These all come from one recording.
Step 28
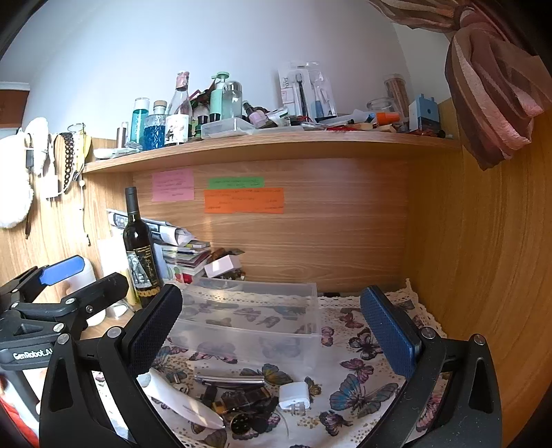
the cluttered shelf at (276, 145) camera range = 29cm
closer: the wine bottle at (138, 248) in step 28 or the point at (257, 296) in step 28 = the wine bottle at (138, 248) in step 28
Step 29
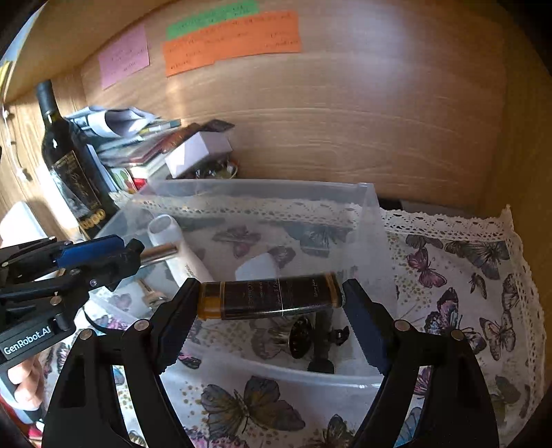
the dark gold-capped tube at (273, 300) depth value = 10cm
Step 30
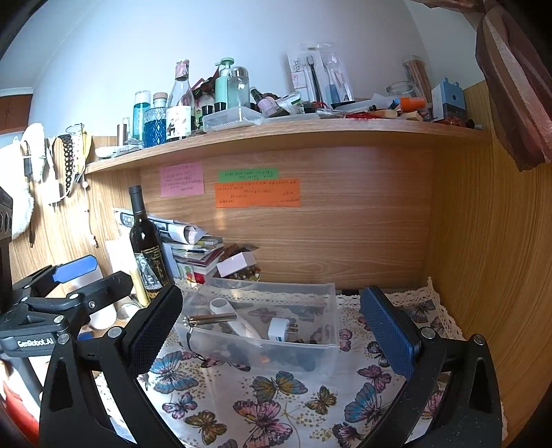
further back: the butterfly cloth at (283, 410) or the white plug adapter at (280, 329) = the white plug adapter
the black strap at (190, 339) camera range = 29cm
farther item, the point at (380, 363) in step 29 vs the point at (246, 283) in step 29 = the point at (246, 283) in step 29
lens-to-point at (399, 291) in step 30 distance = 40cm
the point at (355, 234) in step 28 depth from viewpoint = 49cm
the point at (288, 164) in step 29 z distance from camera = 31cm
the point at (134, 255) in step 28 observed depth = 38cm
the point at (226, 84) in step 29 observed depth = 24cm
